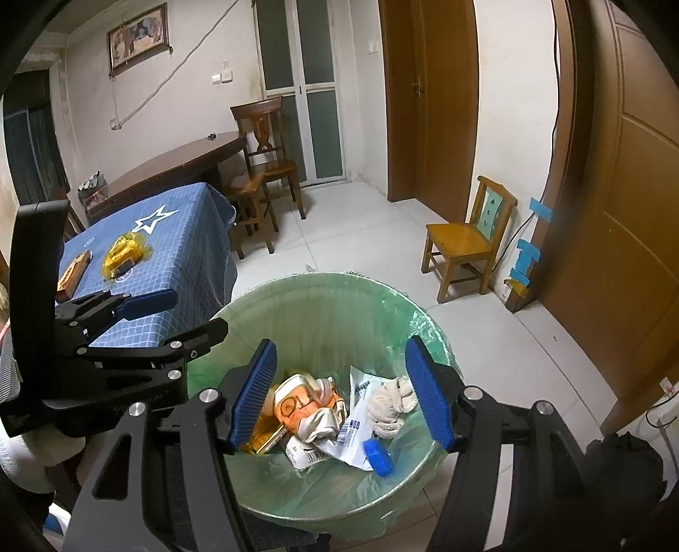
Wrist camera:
Query: hey which is further back, the spot at pixel 404,176 or the spot at pixel 141,312
Result: The spot at pixel 404,176.
Query: Kindly provide the distance between the spot at pixel 330,381 and the spot at pixel 373,207.
Result: 1.74 m.
Query: Would you say the spot at pixel 529,357 lies more than 0.5 m from where the camera is?
Result: Yes.
Query: How far do you reckon the spot at pixel 394,176 is from the spot at pixel 266,246?
Result: 1.05 m.
Query: Estimate the camera's range to the spot at pixel 394,176.
Result: 1.80 m.
Query: How far is the spot at pixel 373,207 from me, looking through this camera?
Result: 1.89 m.
